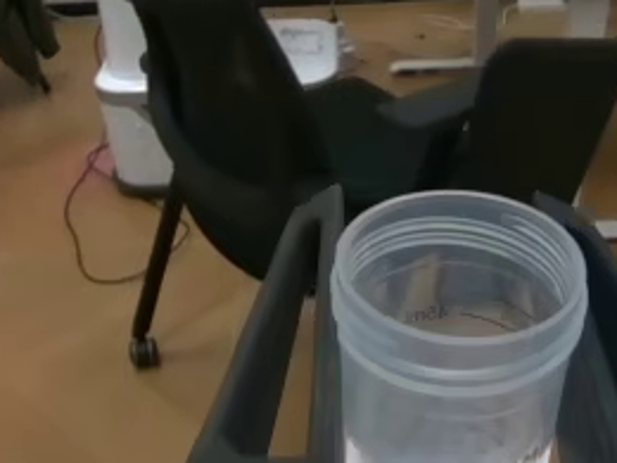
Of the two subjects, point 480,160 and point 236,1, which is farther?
point 480,160

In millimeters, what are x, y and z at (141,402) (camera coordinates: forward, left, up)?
(1365, 289, -300)

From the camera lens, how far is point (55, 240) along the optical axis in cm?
179.6

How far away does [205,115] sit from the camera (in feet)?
3.274

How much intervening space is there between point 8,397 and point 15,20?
1.273 meters

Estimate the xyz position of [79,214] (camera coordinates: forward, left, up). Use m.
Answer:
(1.883, 0.541, 0.038)

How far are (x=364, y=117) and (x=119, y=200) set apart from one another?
93.6 centimetres

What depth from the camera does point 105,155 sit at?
2107 mm

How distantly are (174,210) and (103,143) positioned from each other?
94.2cm

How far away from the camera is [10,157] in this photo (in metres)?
2.129

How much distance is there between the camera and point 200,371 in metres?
1.413

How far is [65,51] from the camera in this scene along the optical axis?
273.5cm

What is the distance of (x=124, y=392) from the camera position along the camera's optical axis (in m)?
1.391

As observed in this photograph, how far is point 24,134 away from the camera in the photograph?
2243mm

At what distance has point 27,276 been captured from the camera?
5.554ft

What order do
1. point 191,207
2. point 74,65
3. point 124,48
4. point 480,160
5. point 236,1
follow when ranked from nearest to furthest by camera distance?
point 236,1 → point 480,160 → point 191,207 → point 124,48 → point 74,65

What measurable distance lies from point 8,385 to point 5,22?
3.928 ft

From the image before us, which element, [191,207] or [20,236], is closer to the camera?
[191,207]

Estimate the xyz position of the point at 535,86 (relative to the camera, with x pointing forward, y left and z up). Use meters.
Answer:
(0.768, -0.232, 0.147)

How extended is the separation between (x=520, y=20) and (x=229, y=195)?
217.9 cm

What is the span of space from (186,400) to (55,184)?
878mm

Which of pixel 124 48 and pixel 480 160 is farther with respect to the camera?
pixel 124 48

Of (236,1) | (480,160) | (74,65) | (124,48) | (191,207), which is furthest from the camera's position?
(74,65)
